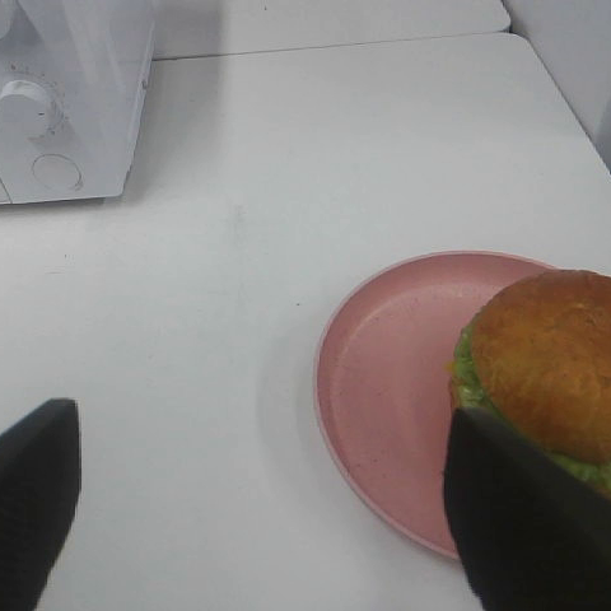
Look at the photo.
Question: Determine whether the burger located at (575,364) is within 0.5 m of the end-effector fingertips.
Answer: Yep.

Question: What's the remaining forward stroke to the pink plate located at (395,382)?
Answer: That'd be 24.3 cm.

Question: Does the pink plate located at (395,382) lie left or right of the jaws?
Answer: Looks like right.

